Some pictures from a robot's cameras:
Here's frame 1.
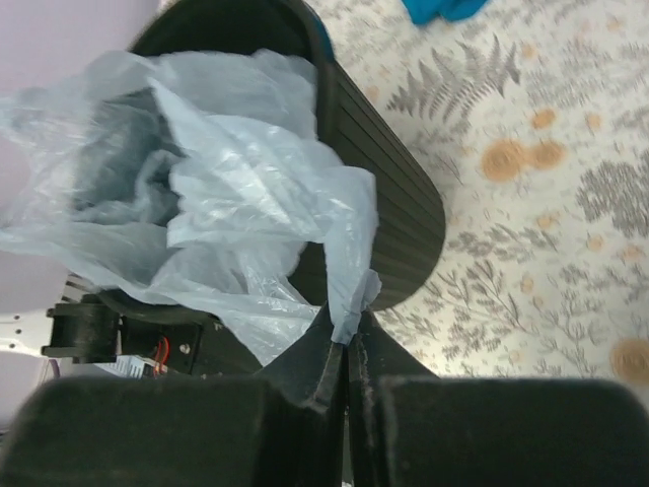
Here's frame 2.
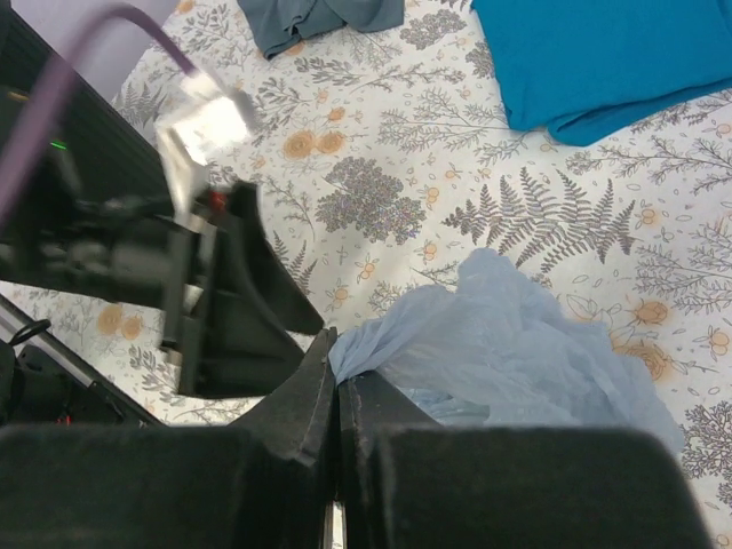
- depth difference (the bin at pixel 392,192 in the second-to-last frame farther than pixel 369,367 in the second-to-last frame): 0.245 meters
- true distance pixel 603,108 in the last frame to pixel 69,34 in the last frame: 0.722 meters
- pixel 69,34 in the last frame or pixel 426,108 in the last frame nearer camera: pixel 426,108 in the last frame
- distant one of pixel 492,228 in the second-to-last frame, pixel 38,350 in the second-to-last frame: pixel 38,350 in the second-to-last frame
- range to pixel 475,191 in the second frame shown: 0.468 meters
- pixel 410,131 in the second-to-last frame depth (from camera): 0.505 meters
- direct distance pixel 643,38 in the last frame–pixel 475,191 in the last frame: 0.194 meters
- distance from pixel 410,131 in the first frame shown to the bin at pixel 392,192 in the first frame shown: 0.206 meters
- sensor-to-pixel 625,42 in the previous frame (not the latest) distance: 0.394 meters
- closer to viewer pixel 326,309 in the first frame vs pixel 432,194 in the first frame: pixel 326,309 in the first frame
